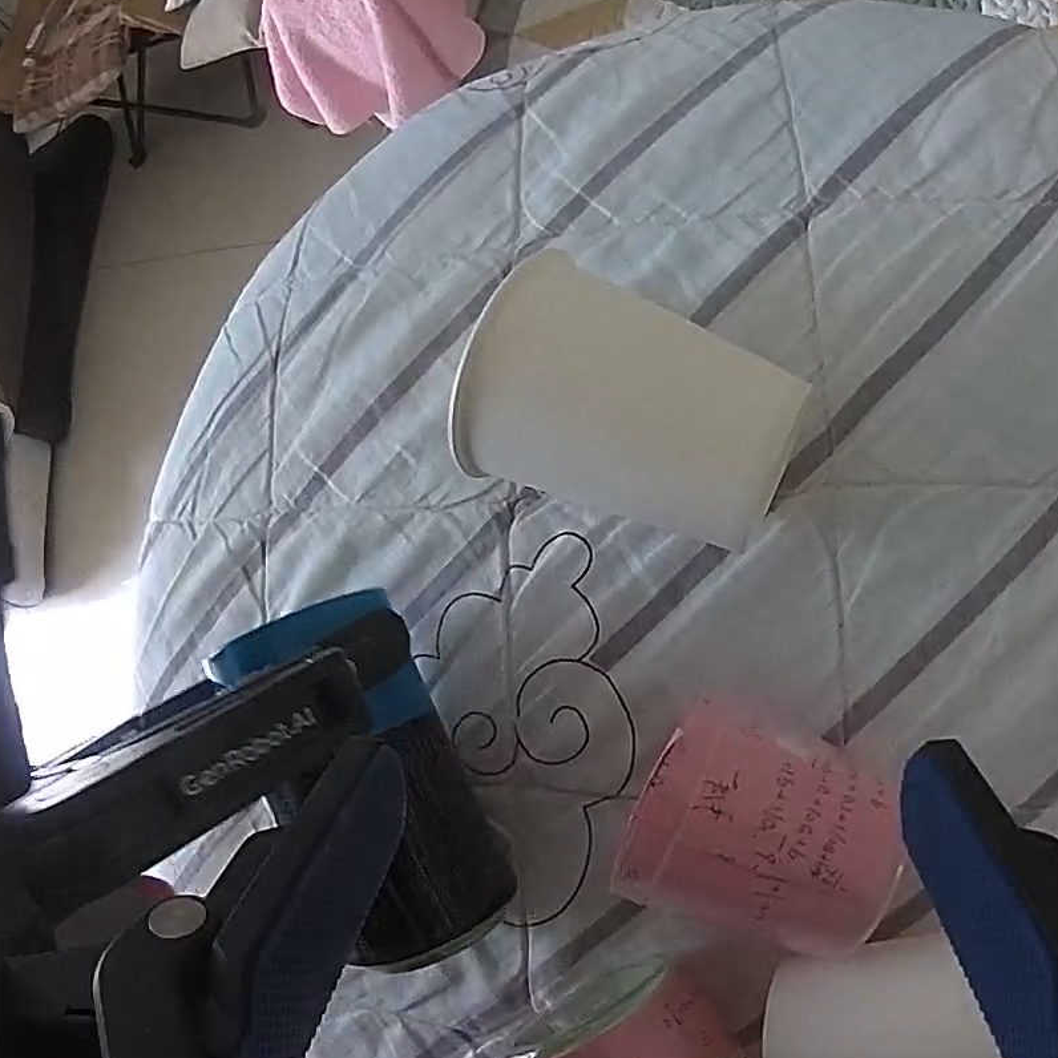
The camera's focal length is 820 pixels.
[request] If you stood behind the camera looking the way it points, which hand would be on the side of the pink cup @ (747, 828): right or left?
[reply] Right.
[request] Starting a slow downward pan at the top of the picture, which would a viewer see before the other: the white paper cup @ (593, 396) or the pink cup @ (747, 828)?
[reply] The white paper cup.
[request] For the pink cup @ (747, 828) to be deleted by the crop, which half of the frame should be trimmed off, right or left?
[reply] Right.
